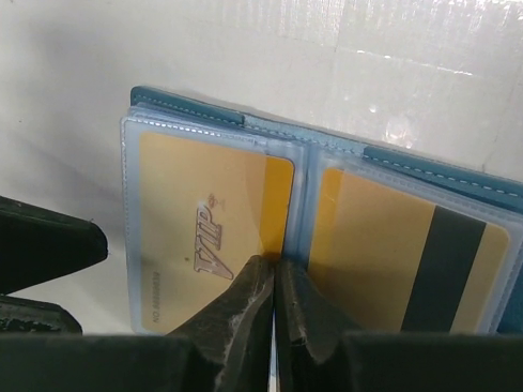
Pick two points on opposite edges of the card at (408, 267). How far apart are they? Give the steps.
True size ≈ 5.3 cm
Endpoints: (314, 234), (490, 297)
Size in pixels = √((490 - 314)² + (297 - 234)²) = 187 px
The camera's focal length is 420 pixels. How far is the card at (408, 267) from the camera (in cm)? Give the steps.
Distance from the camera = focal length · true size / size in pixels = 420 · 5.3 / 187 = 11.9 cm
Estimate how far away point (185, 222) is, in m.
0.152
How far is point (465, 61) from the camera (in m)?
0.105
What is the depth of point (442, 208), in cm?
11.0
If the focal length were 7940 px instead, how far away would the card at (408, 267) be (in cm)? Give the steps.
Distance from the camera = focal length · true size / size in pixels = 7940 · 5.3 / 187 = 225.0 cm
